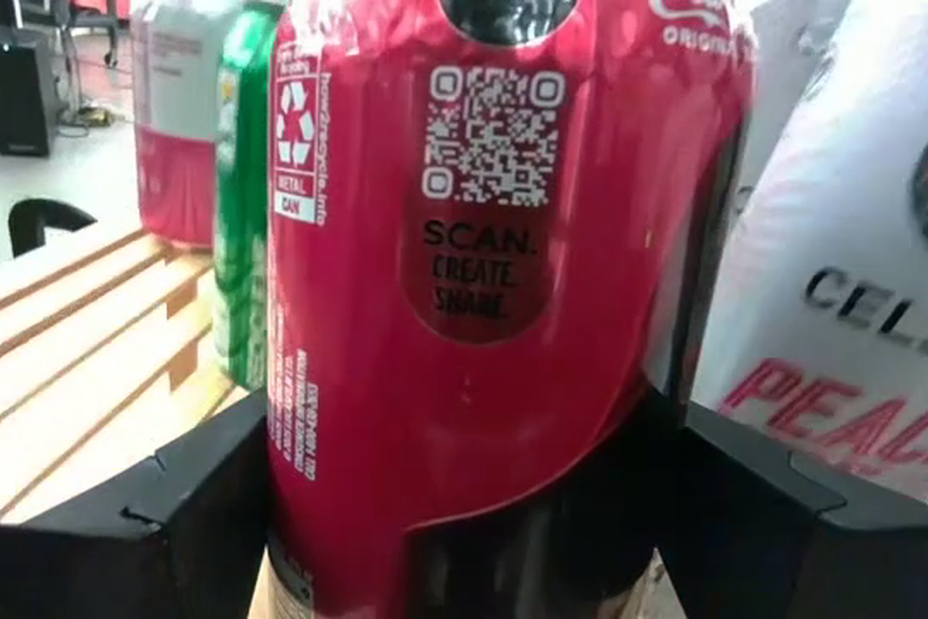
- axial distance tip to the green soda can at 250,42: 5.8 cm
- TCP lateral offset to the tall white can at 825,346: 6.6 cm right
- the green soda can at 250,42 side relative to gripper (left/right): left
